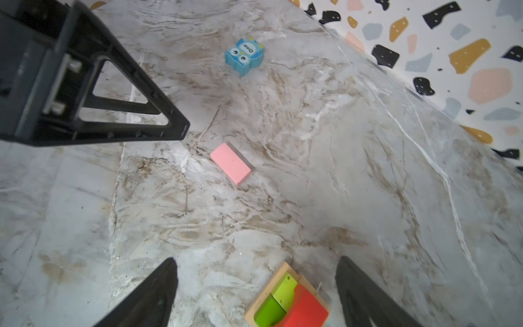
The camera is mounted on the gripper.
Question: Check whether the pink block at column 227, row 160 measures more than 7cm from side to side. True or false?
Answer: False

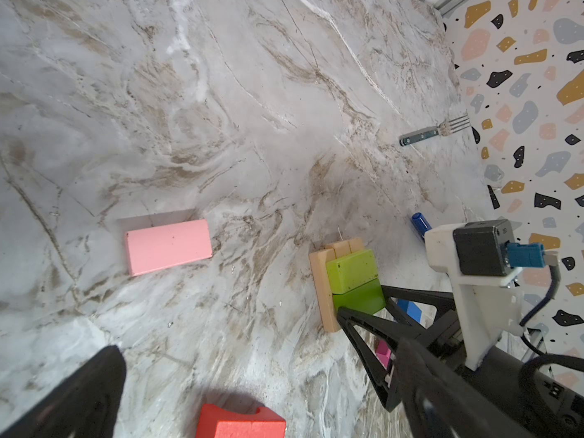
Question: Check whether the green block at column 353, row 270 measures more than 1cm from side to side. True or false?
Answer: True

